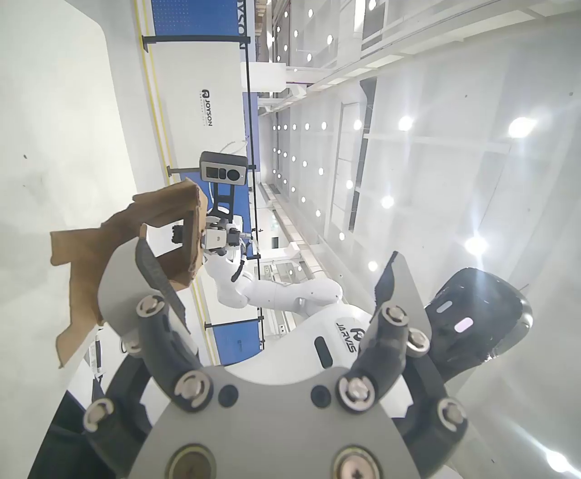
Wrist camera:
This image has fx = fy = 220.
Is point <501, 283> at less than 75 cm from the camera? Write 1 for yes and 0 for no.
1
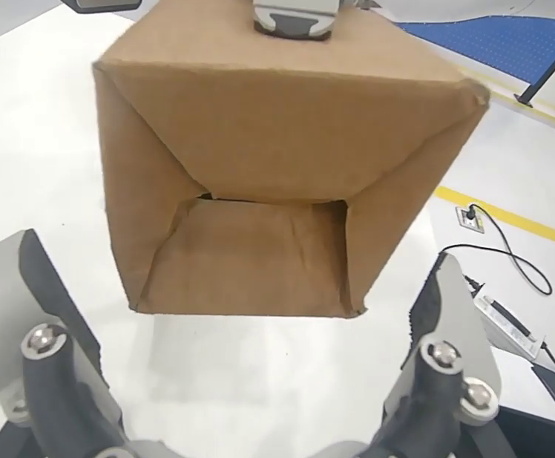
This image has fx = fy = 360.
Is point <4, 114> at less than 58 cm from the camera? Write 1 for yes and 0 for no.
1
